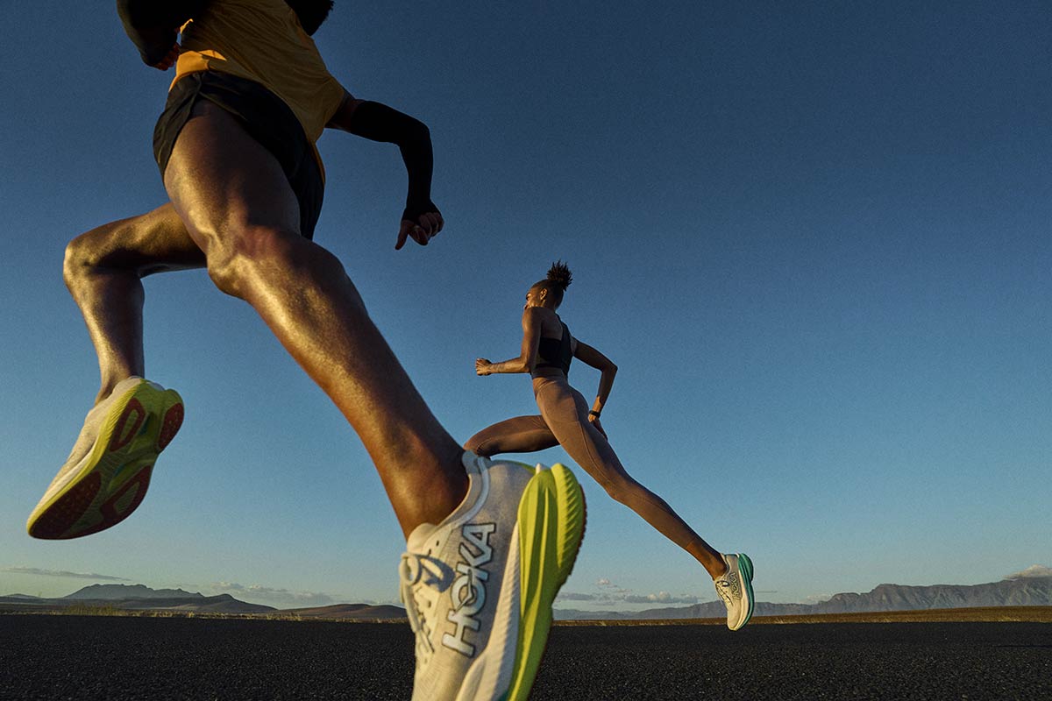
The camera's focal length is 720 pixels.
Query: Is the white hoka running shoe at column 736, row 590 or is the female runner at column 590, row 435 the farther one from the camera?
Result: The female runner is further away.
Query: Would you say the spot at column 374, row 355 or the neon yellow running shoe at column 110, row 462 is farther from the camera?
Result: The neon yellow running shoe at column 110, row 462 is the farther one.
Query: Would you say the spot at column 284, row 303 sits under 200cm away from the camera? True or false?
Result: True.
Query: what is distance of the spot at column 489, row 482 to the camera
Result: Around 89.2cm.
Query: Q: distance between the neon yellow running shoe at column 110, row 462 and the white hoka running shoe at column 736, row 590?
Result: It's about 184.4cm.
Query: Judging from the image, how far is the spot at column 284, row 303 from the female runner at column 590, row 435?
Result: Close to 196.6cm.
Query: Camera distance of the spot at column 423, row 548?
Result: It's roughly 87.1cm from the lens.
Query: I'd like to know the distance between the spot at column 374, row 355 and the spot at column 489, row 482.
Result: Approximately 21.7cm.
